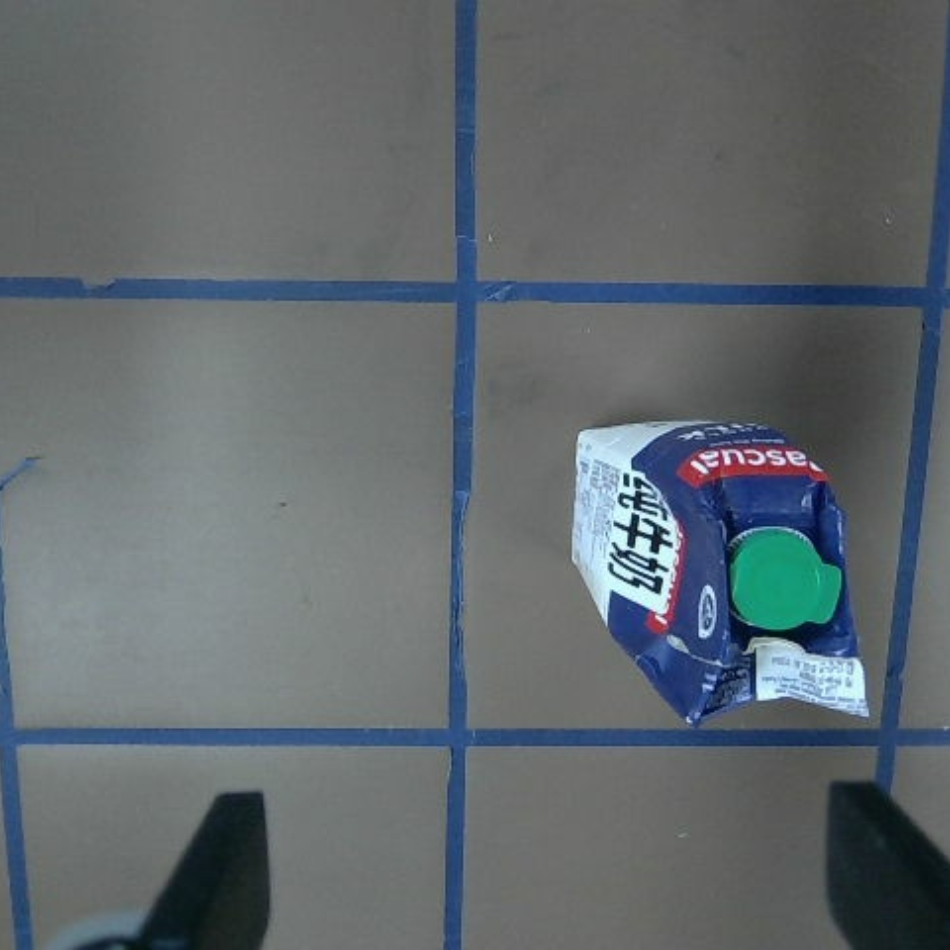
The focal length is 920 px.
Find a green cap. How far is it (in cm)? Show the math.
Pixel: (782, 584)
Opposite edges: (731, 579), (842, 579)
Apparent size = 842 − 731 = 111 px
Actual size ≈ 3.5 cm
Depth = focal length × actual size / apparent size = 920 × 3.5 / 111 = 29.0 cm
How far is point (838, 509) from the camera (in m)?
0.299
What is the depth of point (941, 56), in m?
0.444
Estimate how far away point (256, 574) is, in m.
0.483
